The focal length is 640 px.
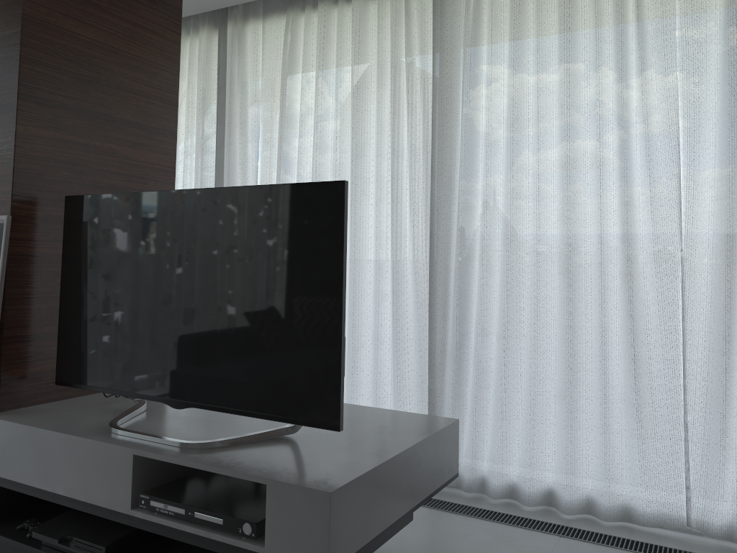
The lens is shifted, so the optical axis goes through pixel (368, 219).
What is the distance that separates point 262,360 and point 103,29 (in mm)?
1652

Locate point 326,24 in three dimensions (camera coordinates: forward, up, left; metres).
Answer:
(3.51, 1.08, 0.23)

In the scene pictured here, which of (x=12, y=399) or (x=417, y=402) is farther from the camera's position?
(x=417, y=402)

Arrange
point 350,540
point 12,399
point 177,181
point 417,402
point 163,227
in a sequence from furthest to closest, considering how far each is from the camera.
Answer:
point 177,181 > point 417,402 > point 12,399 > point 163,227 > point 350,540

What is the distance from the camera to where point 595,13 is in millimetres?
2792

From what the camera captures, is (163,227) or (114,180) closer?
(163,227)

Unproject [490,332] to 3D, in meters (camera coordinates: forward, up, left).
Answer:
(2.96, -0.52, -0.57)

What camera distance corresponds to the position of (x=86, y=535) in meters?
1.99

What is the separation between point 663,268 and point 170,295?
1.93m

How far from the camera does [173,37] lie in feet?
9.93

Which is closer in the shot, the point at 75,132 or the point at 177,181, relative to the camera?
the point at 75,132

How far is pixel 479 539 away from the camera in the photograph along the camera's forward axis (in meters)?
2.46

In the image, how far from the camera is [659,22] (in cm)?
267

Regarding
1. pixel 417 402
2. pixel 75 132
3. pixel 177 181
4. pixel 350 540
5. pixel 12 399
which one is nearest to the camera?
pixel 350 540

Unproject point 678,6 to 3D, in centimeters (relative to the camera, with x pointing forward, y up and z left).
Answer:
(267, 89, -130)

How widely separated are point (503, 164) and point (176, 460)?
1.94 m

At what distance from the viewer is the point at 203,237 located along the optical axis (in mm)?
2054

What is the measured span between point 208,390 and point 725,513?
2015 mm

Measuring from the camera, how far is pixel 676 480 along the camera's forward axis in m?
2.53

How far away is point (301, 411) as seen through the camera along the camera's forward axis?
5.99 feet

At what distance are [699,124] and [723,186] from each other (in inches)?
10.8

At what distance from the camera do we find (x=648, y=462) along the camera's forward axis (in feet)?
8.43

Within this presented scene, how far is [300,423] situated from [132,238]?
903mm
